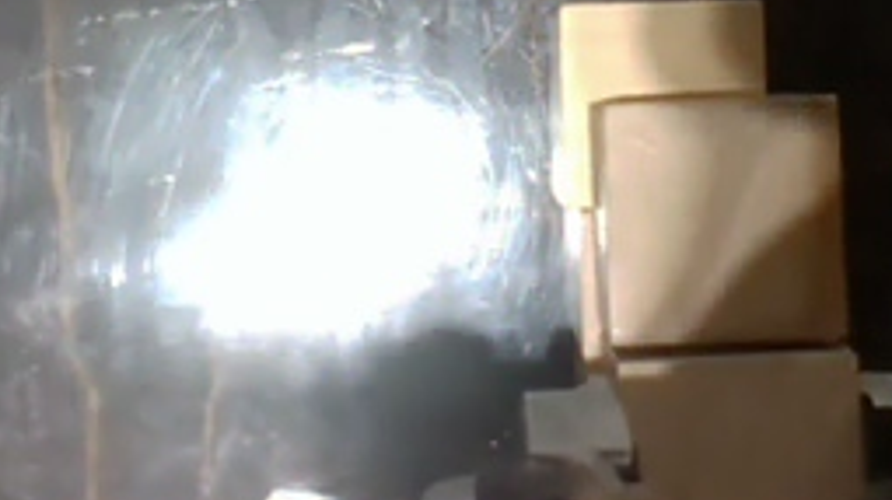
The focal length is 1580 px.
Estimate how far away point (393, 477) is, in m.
0.255
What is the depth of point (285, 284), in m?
0.257
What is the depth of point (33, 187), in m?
0.259
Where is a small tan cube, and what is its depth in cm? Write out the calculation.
Pixel: (718, 166)
Edges: (712, 99), (724, 343)
Apparent size = sqrt((724 - 712)^2 + (343 - 99)^2) = 244 px
Actual size ≈ 3.0 cm
Depth = focal length * actual size / apparent size = 1580 * 3.0 / 244 = 19.4 cm
